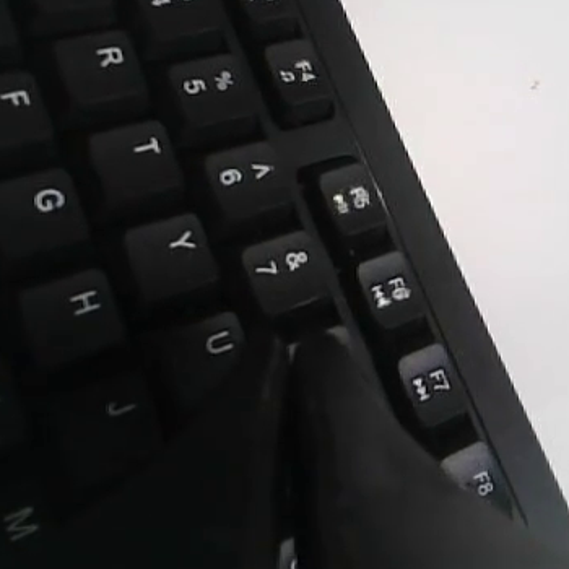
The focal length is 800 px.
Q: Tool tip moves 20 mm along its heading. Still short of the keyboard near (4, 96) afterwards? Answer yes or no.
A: Yes.
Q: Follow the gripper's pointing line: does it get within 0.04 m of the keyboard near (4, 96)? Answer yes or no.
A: No.
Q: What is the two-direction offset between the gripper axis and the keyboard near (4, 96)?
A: Left 49 mm and up 43 mm.
